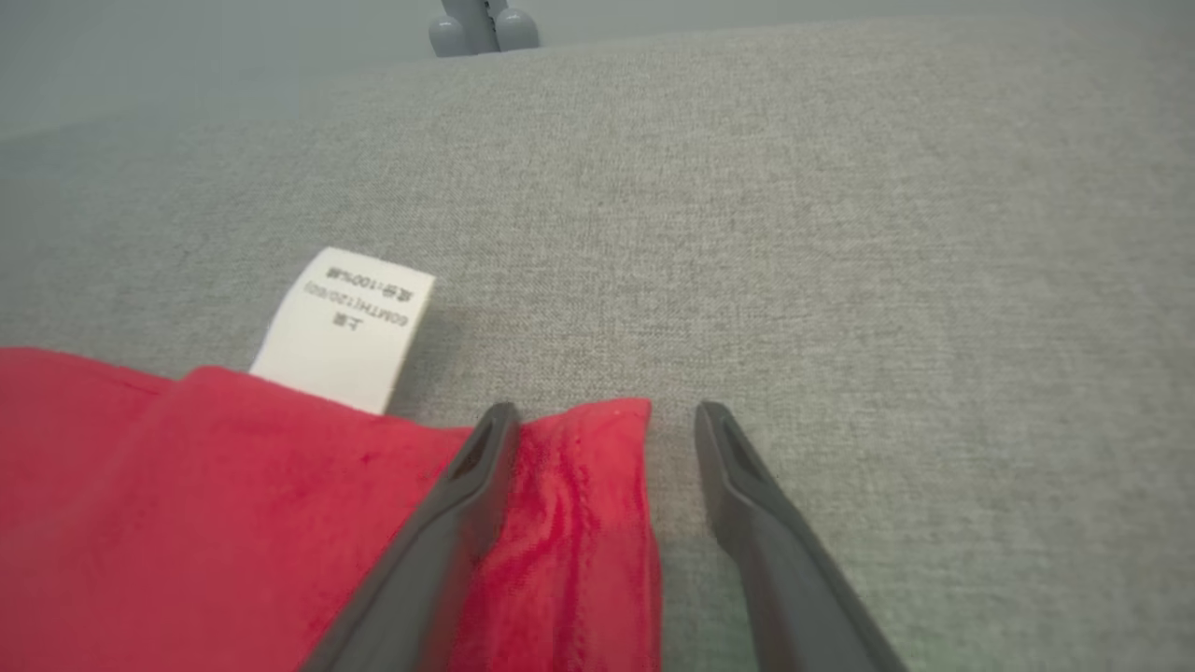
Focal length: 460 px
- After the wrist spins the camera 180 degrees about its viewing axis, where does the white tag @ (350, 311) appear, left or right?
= right
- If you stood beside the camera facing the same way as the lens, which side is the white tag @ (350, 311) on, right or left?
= left
